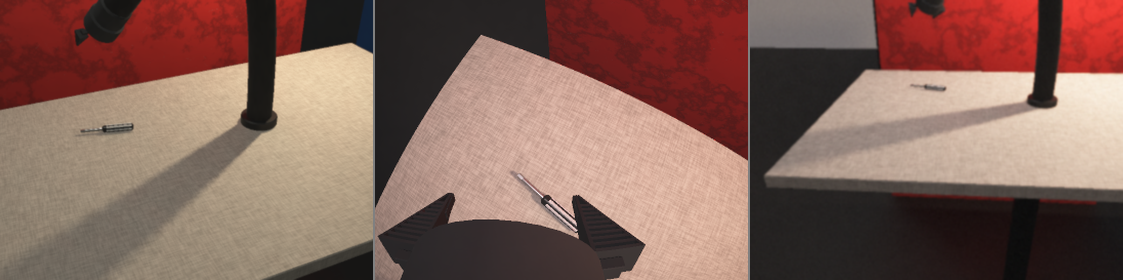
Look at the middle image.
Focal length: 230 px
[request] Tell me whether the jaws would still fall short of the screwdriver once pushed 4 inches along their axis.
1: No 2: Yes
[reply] 2
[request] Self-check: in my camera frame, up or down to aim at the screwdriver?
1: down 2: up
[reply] 1
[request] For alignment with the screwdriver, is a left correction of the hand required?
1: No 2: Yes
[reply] 1
